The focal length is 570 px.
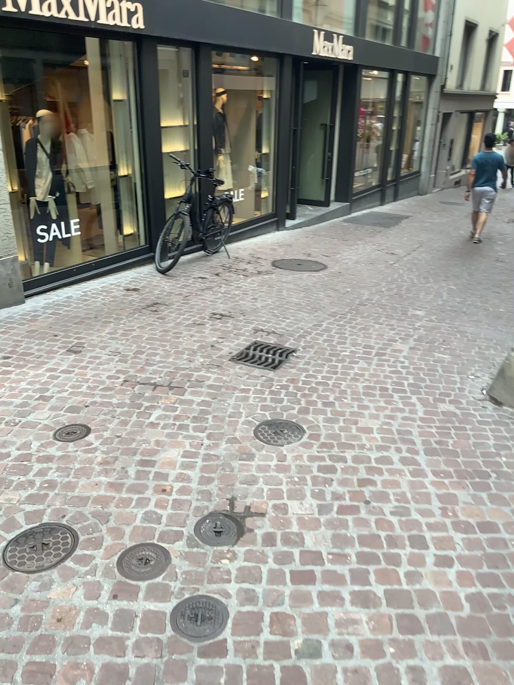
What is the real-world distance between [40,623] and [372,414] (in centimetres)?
213

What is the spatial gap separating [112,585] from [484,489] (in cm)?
172

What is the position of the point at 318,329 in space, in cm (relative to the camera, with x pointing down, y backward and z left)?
(-5, -493, -54)

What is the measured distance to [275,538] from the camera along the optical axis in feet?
7.81

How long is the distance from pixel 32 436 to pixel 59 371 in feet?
2.91

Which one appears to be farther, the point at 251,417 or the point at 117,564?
the point at 251,417

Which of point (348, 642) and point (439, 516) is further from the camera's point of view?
point (439, 516)

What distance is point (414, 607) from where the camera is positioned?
203 centimetres

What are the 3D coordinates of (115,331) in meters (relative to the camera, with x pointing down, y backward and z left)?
(-0.03, -4.73, 1.17)

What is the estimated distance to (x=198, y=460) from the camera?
2936mm

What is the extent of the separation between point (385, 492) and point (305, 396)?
43.5 inches

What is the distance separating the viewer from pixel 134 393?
366 cm

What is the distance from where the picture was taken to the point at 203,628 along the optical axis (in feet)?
6.37

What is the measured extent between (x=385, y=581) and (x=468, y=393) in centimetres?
188

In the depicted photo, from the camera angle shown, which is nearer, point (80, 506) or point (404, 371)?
point (80, 506)

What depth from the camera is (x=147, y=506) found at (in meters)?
2.57

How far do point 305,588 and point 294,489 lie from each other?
63 centimetres

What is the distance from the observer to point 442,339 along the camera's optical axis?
4648mm

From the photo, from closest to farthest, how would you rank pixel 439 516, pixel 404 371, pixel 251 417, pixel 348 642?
pixel 348 642
pixel 439 516
pixel 251 417
pixel 404 371

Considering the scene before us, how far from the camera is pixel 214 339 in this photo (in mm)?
4633

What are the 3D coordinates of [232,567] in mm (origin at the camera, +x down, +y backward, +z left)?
(906, -2219, 90)

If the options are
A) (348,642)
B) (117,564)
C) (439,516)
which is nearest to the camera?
(348,642)

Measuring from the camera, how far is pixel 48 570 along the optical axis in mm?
2186
